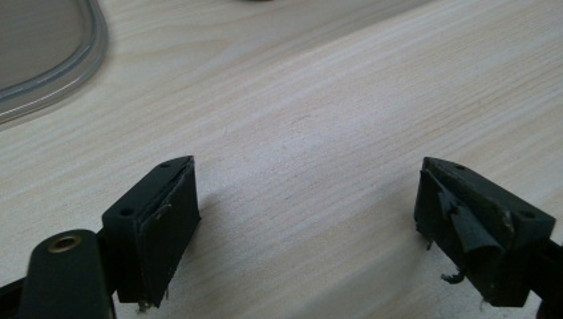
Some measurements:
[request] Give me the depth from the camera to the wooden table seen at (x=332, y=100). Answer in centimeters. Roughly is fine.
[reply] 13
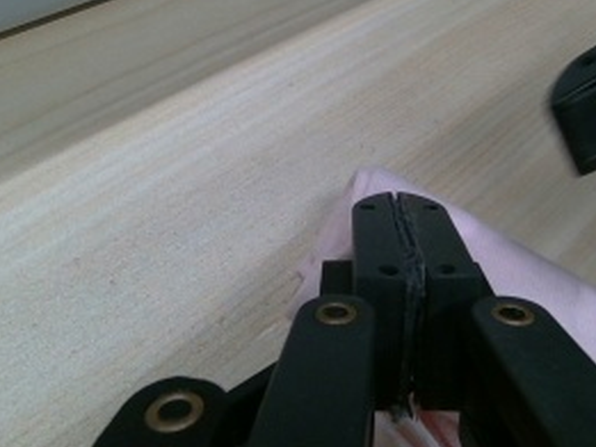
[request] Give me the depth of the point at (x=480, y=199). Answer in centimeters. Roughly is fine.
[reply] 14
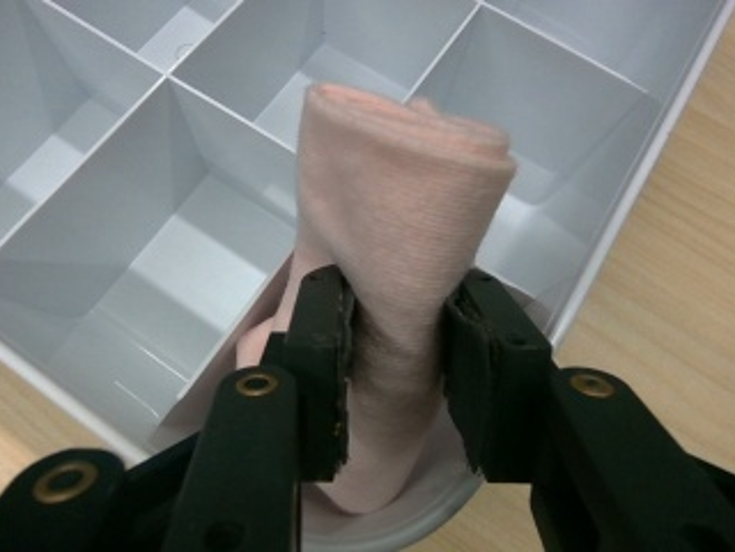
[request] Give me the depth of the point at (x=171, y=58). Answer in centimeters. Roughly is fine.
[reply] 21
